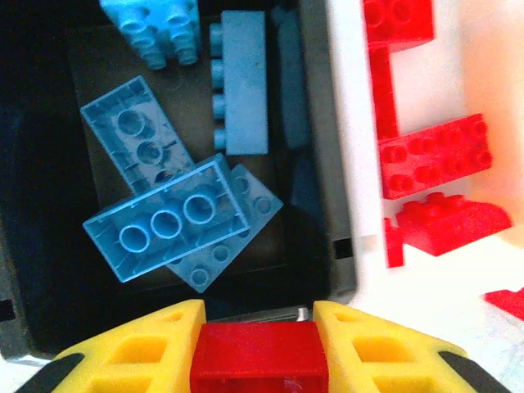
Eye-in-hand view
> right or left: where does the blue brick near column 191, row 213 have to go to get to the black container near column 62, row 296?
Left
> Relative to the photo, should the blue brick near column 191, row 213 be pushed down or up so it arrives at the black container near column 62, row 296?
Down
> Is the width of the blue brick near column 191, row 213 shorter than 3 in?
Yes
